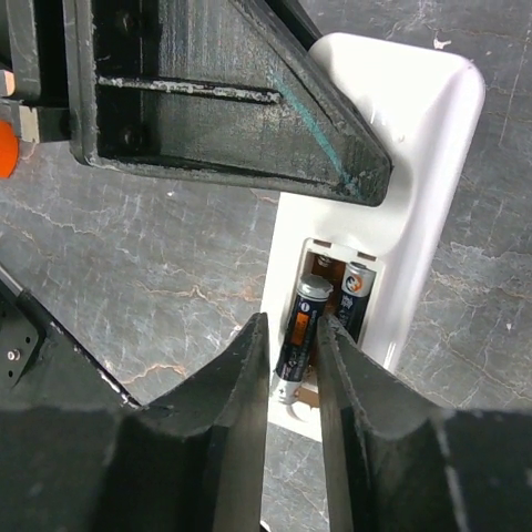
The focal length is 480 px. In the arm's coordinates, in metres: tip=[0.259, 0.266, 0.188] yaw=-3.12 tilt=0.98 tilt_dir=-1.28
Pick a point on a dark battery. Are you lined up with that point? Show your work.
Dark battery: at (313, 290)
Spot straight below the gripper: (294, 321)
Offset right in the picture ~ 0.008 m
Offset up in the picture ~ 0.010 m
Picture right, in the arm's axes = (cos(yaw), sin(yaw)) = (cos(-3.12), sin(-3.12)) = (-1.000, -0.022)
Picture up, in the arm's axes = (-sin(yaw), cos(yaw)) = (0.022, -1.000)
Move = offset right * picture right + offset up * picture up = 0.008 * (-1.000, -0.022) + 0.010 * (0.022, -1.000) = (-0.008, -0.010) m
Target = tip + move = (0.259, 0.266) + (-0.008, -0.010) = (0.251, 0.256) m
Distance to move = sqrt((-0.008)**2 + (-0.010)**2) = 0.013 m
Lined up (within 0.02 m)? 0.013 < 0.02, so yes
